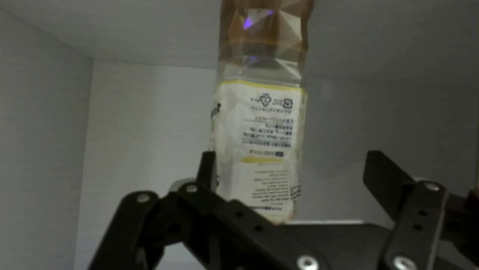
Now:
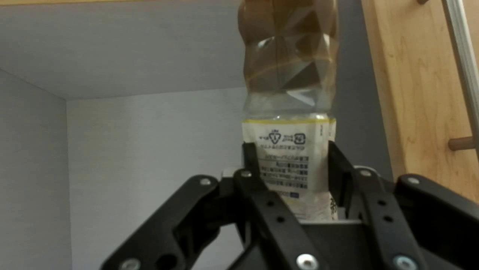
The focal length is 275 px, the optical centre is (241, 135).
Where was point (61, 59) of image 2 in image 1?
[80, 14]
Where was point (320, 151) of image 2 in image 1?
moved
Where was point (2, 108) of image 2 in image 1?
[15, 61]
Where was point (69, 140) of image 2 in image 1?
[90, 101]
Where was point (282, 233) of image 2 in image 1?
on the gripper
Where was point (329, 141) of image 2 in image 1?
moved
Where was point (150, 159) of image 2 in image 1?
[170, 137]
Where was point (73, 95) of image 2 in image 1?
[99, 55]
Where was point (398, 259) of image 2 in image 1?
on the gripper
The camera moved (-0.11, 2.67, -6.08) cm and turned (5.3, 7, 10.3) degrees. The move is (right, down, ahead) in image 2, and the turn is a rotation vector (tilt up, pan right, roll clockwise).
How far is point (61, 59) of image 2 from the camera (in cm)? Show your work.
In image 1: (80, 14)
Lens distortion: small
With the camera's turn undone = (80, 14) rotated by (-5.3, -7, -10.3) degrees = (19, 69)
Parallax in x = 19 - 61 = -42 px
Pixels from centre = 19 - 241 = -222 px
Depth = (focal length · move right - pixels from centre · move ahead) / parallax = (275 · (-0.11) - (-222) · (-6.08)) / (-42) = (-30.25 - 1349.76) / (-42) = -1380.01 / (-42) = 32.9 cm
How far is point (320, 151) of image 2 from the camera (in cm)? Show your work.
In image 1: it moved, so can't triangulate
Depth ≈ 15.7 cm
